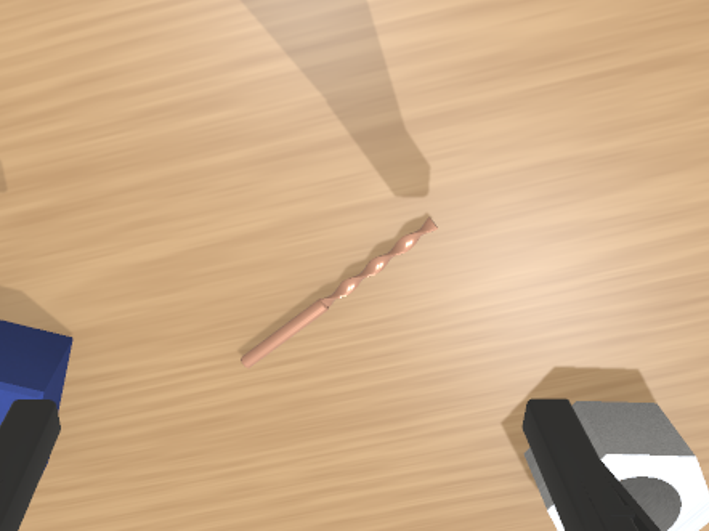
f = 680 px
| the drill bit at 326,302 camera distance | 17cm |
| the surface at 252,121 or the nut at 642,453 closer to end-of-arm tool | The surface at 252,121 |
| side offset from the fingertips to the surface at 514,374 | 6cm to the right |
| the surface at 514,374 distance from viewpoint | 18cm |
